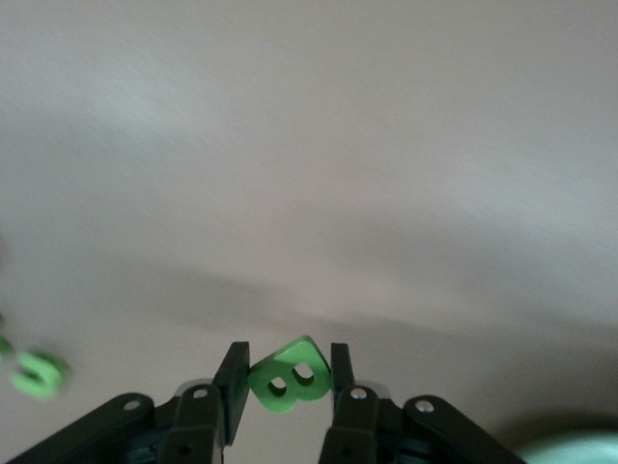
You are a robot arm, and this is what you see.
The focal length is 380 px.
**Question:** Guess how far the spot at pixel [67, 297] is from the lens. [inches] No need to be exact.
**Answer:** 9

**Question:** Compute the depth of the loose green letter located at [37, 372] in camera coordinates. [inches] No need to be exact.
**Answer:** 9

**Question:** distance camera the spot at pixel [352, 43]
[inches] No need to be exact.
**Answer:** 8

**Question:** what is distance of the spot at pixel [548, 219] to the camera
[inches] No need to be exact.
**Answer:** 9

**Question:** Camera-wise, the spot at pixel [119, 100] or the spot at pixel [181, 405], which is closer?
**Answer:** spot at pixel [181, 405]

**Question:** Checking: how far is the spot at pixel [451, 345] from my camera right now? [inches] No need to be exact.
**Answer:** 9

